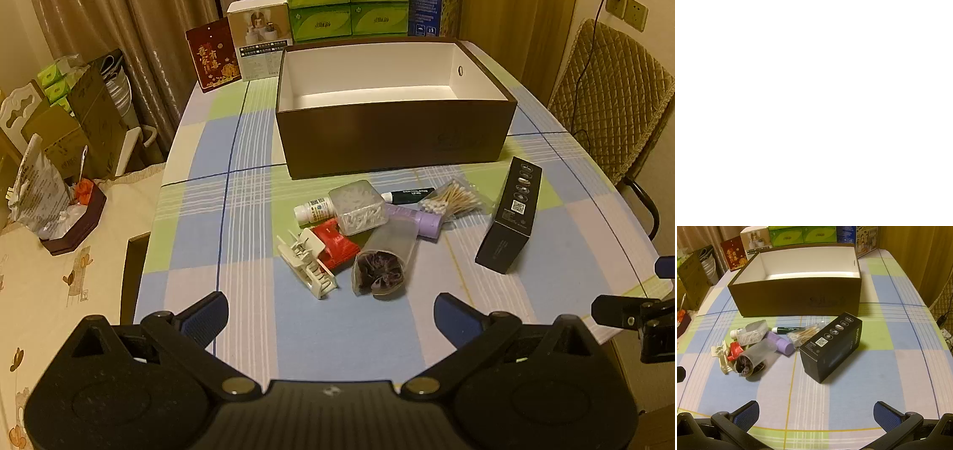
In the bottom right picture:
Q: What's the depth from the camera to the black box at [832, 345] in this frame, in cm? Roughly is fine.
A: 29 centimeters
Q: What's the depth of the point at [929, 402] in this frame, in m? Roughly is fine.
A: 0.27 meters
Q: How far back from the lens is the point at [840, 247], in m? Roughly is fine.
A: 0.53 meters
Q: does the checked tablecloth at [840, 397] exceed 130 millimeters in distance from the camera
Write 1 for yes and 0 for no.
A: 1
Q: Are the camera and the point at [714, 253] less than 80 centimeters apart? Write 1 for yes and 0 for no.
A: 0
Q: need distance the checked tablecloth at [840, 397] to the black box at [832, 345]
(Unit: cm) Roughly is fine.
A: 10 centimeters
